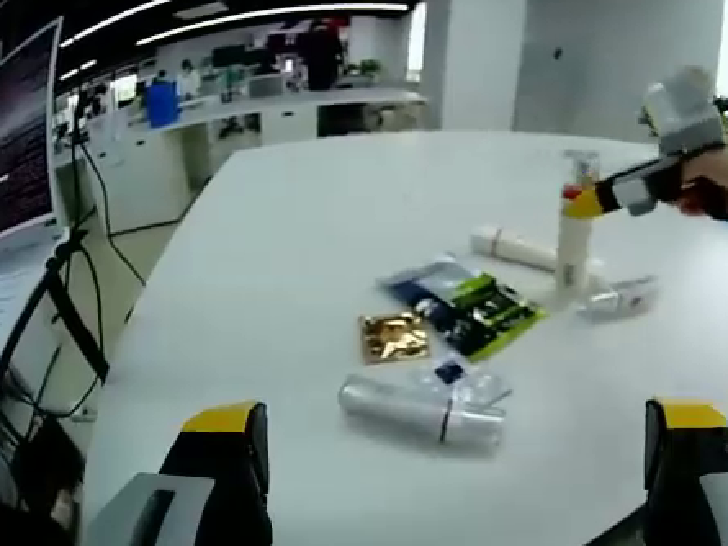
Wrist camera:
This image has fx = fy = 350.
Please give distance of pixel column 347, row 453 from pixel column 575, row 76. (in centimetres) ~335.9 cm
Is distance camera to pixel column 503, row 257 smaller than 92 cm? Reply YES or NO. YES
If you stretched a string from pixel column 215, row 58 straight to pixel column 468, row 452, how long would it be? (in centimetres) ~587.4 cm
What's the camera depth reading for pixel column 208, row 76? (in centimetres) ~442.7 cm
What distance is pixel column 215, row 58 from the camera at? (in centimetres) ~428.8 cm
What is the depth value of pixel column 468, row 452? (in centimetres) ~22.1 cm
